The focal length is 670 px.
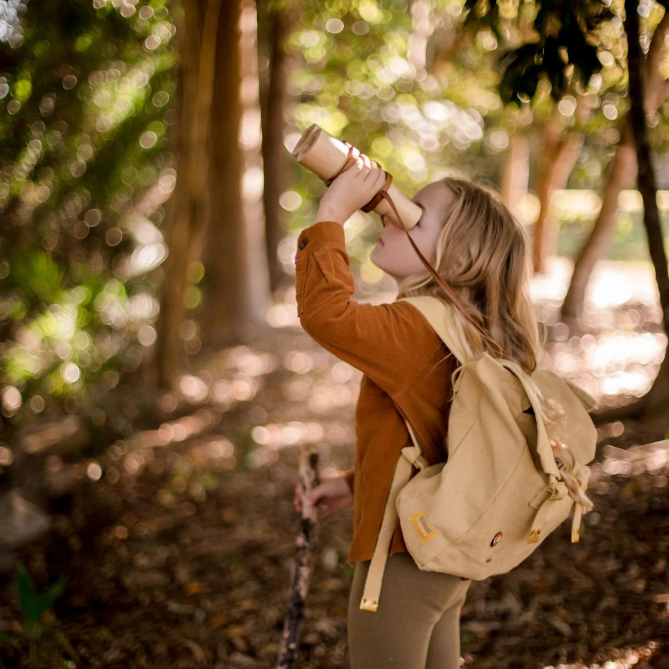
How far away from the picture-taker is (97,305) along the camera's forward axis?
15.8ft

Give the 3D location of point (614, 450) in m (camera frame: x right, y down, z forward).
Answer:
(1.57, 0.65, 3.76)

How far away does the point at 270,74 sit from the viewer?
8633mm

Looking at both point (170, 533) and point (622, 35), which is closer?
point (622, 35)

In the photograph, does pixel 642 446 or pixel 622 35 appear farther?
pixel 642 446

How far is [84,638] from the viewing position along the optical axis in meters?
2.82

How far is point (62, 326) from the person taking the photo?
452 cm

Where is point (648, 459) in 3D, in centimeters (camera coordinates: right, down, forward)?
(166, 66, 356)

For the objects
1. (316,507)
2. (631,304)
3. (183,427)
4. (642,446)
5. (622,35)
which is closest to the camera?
(316,507)

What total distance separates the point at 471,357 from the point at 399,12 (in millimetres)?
8562

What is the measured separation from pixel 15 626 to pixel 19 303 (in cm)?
250

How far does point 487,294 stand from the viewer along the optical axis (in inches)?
67.3

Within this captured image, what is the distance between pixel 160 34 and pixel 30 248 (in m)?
2.05

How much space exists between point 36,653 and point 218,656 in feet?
2.35

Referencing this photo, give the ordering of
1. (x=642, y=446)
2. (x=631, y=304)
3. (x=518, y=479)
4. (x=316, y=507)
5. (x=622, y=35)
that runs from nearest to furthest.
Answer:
(x=518, y=479) → (x=316, y=507) → (x=622, y=35) → (x=642, y=446) → (x=631, y=304)

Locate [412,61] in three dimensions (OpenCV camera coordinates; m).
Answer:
(1.09, -3.81, 9.38)

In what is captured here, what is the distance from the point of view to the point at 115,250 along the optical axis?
617cm

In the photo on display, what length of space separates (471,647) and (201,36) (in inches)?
149

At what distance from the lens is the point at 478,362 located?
1503mm

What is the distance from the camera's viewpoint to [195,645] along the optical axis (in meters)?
2.77

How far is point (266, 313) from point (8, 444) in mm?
3886

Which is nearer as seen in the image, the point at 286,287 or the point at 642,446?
the point at 642,446

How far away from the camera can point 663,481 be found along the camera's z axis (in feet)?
10.9
